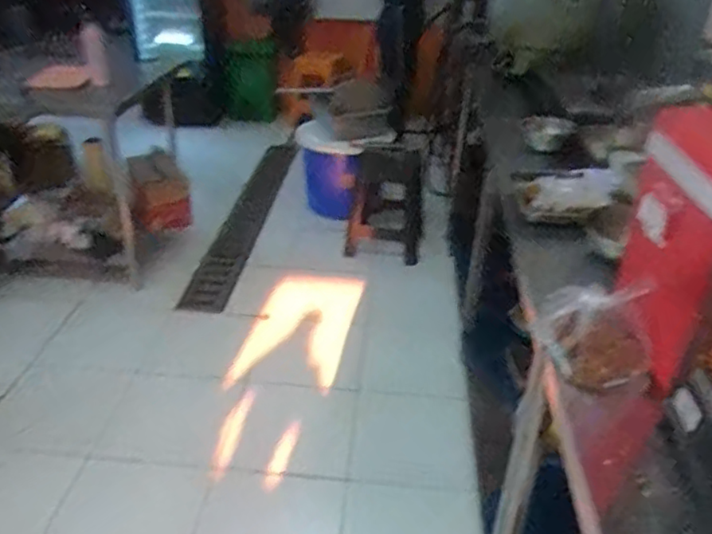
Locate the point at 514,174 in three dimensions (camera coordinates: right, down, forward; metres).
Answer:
(0.497, -0.290, 1.996)

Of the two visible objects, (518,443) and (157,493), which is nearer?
(518,443)

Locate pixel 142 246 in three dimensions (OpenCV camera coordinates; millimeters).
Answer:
(-858, -82, 2572)

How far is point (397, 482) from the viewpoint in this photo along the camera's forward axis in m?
2.014

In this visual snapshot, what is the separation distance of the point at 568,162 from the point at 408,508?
46.27 inches

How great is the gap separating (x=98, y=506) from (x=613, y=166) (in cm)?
176.3

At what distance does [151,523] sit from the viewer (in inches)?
74.04

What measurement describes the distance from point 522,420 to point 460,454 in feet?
2.655

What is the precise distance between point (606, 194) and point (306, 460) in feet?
3.980

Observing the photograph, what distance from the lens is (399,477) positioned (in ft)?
6.651

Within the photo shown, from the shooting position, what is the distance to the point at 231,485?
2001mm

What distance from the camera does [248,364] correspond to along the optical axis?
7.950 feet

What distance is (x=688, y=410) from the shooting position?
2.972ft

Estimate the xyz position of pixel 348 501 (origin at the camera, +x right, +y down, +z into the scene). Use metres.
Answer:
(-0.024, 0.731, 1.992)

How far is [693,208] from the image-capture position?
0.962 m

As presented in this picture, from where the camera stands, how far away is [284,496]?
6.569 feet

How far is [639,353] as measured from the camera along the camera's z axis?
103.3 cm

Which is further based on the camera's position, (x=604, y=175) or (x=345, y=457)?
(x=345, y=457)

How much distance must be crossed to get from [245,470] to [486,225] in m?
1.107

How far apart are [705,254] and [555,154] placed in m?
1.075

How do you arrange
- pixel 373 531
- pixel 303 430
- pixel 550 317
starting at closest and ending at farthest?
pixel 550 317 → pixel 373 531 → pixel 303 430

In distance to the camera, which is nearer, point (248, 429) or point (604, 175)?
point (604, 175)

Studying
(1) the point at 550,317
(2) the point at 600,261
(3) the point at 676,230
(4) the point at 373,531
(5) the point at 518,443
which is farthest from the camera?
(4) the point at 373,531
